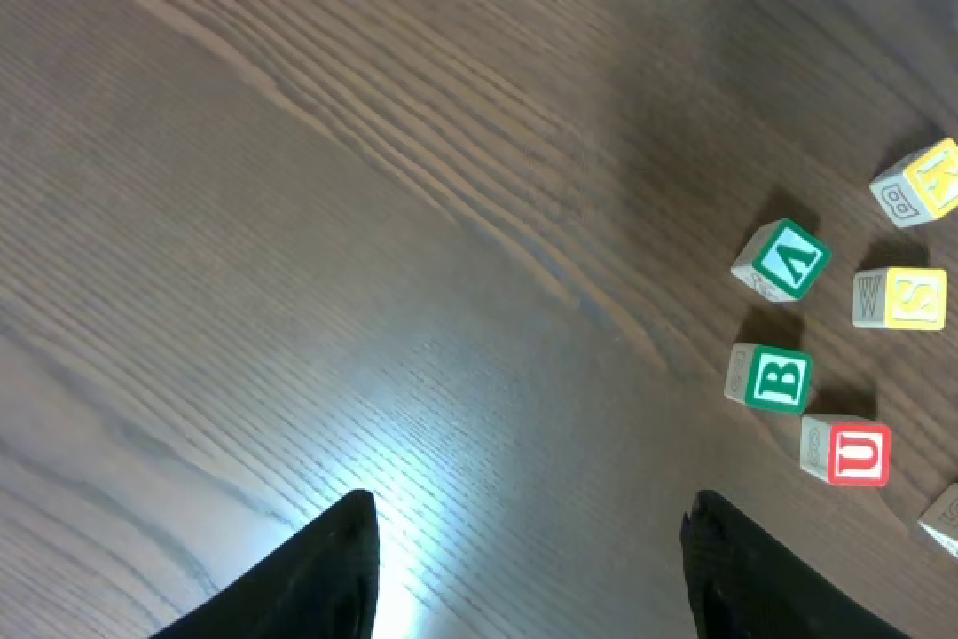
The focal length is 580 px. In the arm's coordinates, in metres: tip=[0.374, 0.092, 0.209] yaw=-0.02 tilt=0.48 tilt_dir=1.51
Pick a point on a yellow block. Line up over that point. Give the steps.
Yellow block: at (942, 176)
Spot straight below the gripper: (517, 391)
Offset right in the picture: about 0.209 m
Offset up in the picture: about 0.109 m
Picture right, in the arm's axes = (cos(yaw), sin(yaw)) = (cos(-0.02), sin(-0.02)) = (1.000, -0.020)
Picture up, in the arm's axes = (-sin(yaw), cos(yaw)) = (0.020, 1.000)
Move = offset right * picture right + offset up * picture up = 0.209 * (1.000, -0.020) + 0.109 * (0.020, 1.000) = (0.211, 0.105) m
Target = tip + move = (0.374, 0.092) + (0.211, 0.105) = (0.585, 0.197) m
Length of the move = sqrt(0.211^2 + 0.105^2) = 0.236 m
Lined up before the move (within 0.02 m)? 0.236 >= 0.02, so no
